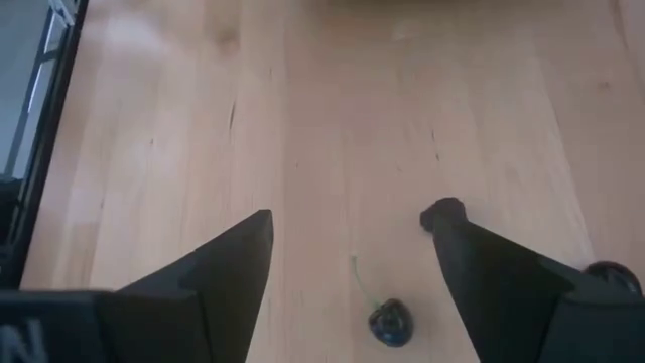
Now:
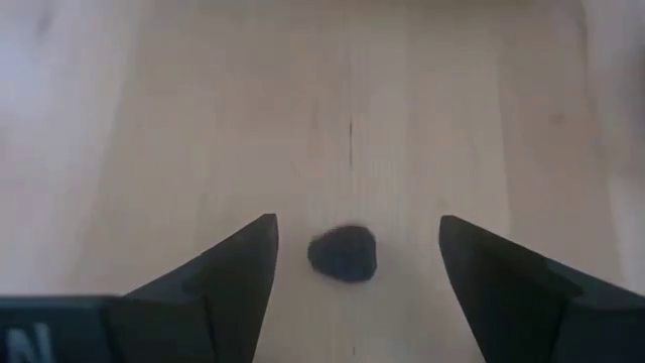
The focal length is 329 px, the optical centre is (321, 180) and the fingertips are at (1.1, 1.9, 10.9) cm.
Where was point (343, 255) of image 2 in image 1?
[445, 216]
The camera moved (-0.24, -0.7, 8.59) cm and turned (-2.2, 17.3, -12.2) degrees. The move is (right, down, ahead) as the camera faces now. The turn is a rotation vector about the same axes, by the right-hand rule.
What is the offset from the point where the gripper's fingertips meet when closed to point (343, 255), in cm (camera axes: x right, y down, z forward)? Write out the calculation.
In image 1: (445, 216)
Lens distortion: small
Corrected for the turn = (445, 216) rotated by (2.2, -17.3, 12.2) degrees = (332, 215)
Parallax in y = 215 - 255 = -40 px
Pixels from centre = 215 - 180 = 35 px
Depth = (focal length · move down - pixels from centre · move ahead) / parallax = (329 · (-0.7) - 35 · 8.59) / (-40) = (-230.3 - 300.65) / (-40) = -530.95 / (-40) = 13.3 cm
Right of the camera = (x - centre x) · depth / focal length = (343 - 321) · 13.3 / 329 = 0.9 cm
Down from the camera = (y - centre y) · depth / focal length = (255 - 180) · 13.3 / 329 = 3.0 cm
Offset = (right, down, depth) - fingertips = (0.9, 3.0, 13.3) - (1.1, 1.9, 10.9) = (-0.2, 1.1, 2.4) cm
Between the fingers? no
